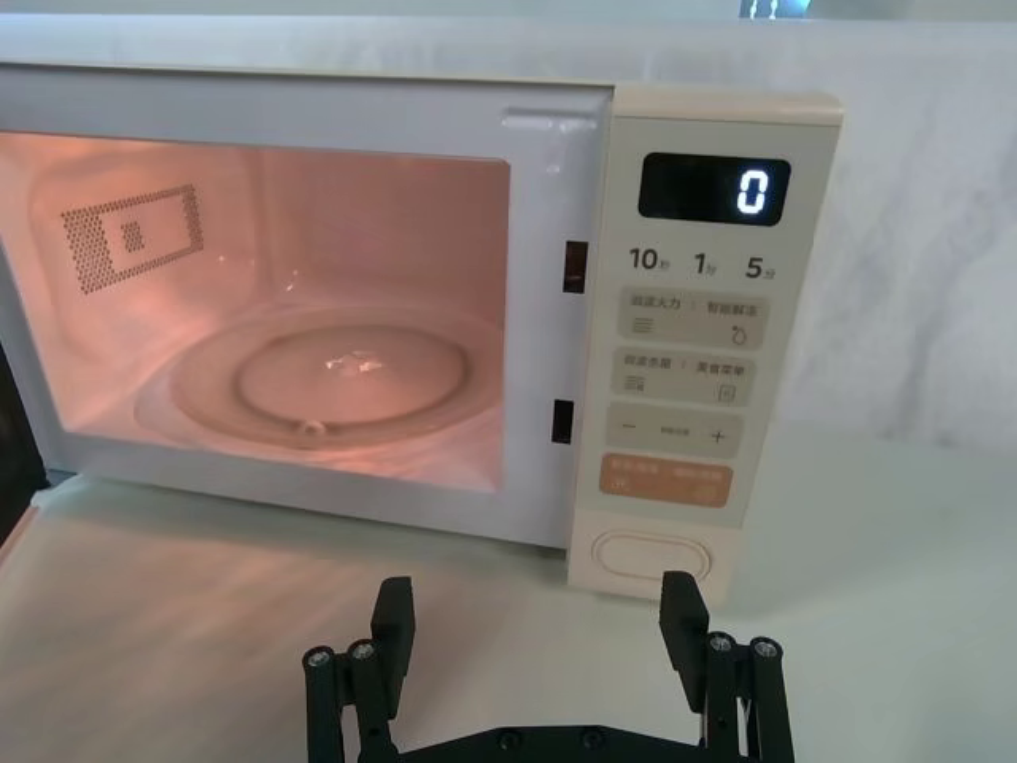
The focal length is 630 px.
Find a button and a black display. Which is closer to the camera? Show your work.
Button: at (641, 428), depth ≈ 31.2 cm
Black display: at (687, 186), depth ≈ 25.7 cm
Comparison: 25.7 < 31.2
Closer: black display
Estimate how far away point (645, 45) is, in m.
0.534
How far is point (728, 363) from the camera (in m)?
0.288
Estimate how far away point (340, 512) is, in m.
0.390
